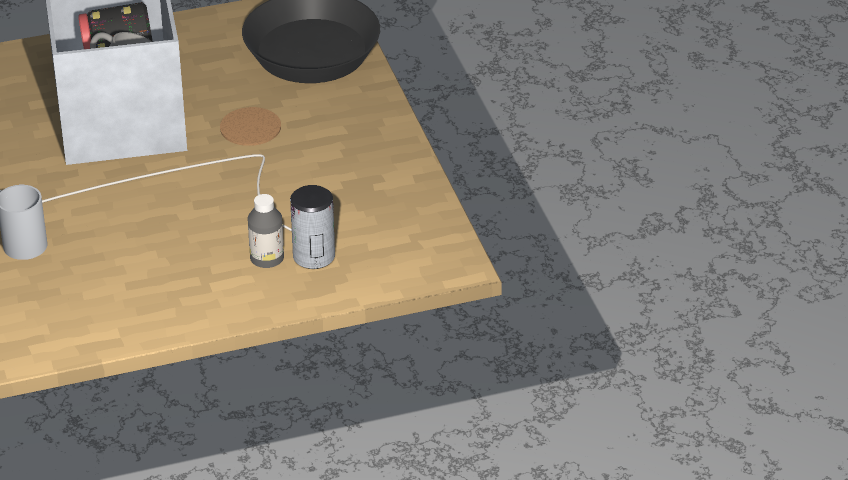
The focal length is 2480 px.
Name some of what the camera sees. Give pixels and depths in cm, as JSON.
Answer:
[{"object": "pan", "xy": [311, 38], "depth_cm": 434.7}]

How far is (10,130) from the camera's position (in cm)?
415.1

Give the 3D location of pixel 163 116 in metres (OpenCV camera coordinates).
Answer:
(-0.425, -0.202, 4.053)

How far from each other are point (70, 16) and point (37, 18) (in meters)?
1.85

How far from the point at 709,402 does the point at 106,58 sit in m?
1.62

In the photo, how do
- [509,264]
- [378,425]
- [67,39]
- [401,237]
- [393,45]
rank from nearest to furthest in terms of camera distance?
[401,237] < [67,39] < [378,425] < [509,264] < [393,45]

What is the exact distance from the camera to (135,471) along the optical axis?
4851mm

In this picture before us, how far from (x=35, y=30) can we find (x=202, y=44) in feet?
5.81

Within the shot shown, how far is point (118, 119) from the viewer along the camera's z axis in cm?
404.0

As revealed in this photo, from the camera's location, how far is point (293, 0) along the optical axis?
14.382ft

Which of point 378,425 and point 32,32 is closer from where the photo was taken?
point 378,425

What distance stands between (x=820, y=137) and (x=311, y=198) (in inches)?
85.06

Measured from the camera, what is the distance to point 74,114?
4.02 meters

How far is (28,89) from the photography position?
4.24 m

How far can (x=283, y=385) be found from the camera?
504.0 centimetres

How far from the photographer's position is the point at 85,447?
4903mm

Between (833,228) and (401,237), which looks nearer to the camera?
(401,237)

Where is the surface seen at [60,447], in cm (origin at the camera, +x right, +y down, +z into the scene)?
(-71.8, 41.0, 490.4)
